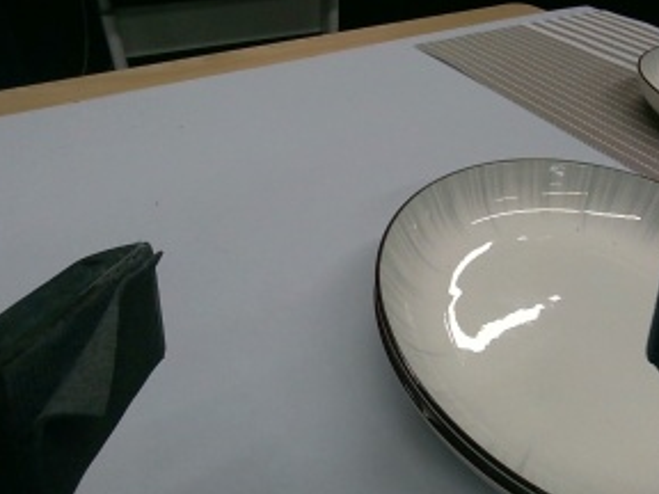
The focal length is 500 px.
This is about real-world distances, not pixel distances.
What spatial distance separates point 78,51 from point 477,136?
1528 millimetres

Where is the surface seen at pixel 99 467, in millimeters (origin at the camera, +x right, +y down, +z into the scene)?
(-79, 76, 177)

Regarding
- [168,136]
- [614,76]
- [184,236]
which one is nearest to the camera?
[184,236]

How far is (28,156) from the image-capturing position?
0.323 meters

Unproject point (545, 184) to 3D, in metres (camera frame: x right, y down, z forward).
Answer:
(0.112, -0.033, 0.251)

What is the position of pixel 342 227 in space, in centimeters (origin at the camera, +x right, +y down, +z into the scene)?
(0.7, -1.1, 27.5)

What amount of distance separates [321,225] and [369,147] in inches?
3.52

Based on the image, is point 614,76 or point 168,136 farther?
point 614,76

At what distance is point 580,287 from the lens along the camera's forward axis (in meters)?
0.230

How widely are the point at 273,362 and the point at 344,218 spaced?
10.1cm

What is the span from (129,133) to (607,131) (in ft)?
1.132

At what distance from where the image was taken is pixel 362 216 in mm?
282

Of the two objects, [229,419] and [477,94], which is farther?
[477,94]

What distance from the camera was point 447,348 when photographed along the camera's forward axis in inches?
7.90

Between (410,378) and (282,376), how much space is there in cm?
6.4

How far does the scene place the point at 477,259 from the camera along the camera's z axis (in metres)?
0.237

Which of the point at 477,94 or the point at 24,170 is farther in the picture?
the point at 477,94

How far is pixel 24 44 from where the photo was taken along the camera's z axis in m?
1.420

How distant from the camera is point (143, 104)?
0.380m

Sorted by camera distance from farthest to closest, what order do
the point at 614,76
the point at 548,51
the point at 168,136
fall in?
the point at 548,51 > the point at 614,76 > the point at 168,136

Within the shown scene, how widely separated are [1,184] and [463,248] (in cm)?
26.7

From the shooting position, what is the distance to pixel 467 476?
0.570ft

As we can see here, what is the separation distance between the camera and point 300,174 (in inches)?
12.28
